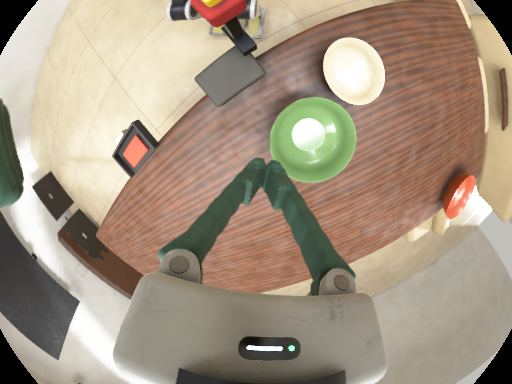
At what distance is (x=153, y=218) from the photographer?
0.464m

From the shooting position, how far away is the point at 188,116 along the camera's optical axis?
301mm

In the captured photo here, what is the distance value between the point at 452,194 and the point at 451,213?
14.3cm

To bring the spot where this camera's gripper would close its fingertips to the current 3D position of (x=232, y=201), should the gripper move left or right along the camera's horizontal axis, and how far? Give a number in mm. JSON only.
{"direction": "left", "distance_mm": 24}

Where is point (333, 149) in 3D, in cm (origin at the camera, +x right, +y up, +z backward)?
(14.9, 8.2, -30.7)

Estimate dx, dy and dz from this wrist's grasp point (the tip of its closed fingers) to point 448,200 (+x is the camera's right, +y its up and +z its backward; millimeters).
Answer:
(609, -47, -138)

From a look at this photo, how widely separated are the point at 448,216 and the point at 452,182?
0.452ft

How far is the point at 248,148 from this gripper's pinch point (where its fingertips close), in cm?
17.5

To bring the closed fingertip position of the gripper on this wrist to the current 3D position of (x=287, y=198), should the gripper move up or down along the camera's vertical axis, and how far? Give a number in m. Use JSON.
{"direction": "down", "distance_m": 0.024}

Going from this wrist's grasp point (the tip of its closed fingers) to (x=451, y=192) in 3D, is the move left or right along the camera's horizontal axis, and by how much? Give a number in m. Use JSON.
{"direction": "right", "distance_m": 0.610}

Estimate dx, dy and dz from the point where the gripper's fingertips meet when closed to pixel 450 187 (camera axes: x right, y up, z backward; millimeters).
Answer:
(618, -5, -134)

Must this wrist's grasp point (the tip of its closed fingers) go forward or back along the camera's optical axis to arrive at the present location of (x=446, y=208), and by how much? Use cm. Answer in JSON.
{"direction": "forward", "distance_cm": 15.0}

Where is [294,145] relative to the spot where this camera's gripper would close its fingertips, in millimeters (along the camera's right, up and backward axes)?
(65, 69, -144)

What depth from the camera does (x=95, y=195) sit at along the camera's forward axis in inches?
57.82

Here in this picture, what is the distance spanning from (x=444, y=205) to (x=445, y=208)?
0.038 ft

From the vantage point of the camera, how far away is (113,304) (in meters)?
1.709

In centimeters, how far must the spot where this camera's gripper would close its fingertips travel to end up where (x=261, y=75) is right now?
17.0

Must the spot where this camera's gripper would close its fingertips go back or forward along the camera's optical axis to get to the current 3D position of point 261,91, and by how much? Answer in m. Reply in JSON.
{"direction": "forward", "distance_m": 0.097}

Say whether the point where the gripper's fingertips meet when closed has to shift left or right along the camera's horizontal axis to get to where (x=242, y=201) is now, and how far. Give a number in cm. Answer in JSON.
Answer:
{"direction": "left", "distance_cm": 2.0}

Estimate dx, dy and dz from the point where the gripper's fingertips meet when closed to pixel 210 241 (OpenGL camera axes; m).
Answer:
(-0.035, -0.048, 0.079)
